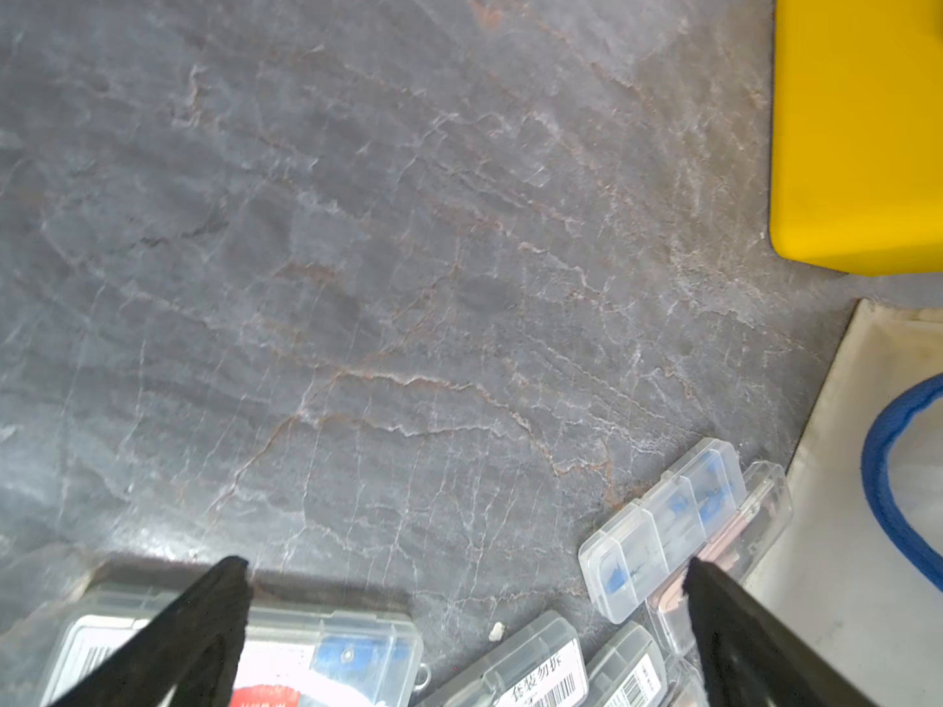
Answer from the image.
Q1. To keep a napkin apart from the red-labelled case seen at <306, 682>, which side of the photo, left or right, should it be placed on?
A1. Right.

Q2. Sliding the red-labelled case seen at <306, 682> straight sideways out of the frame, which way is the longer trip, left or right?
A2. Right.

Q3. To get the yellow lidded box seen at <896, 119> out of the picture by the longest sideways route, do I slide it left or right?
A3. Left.

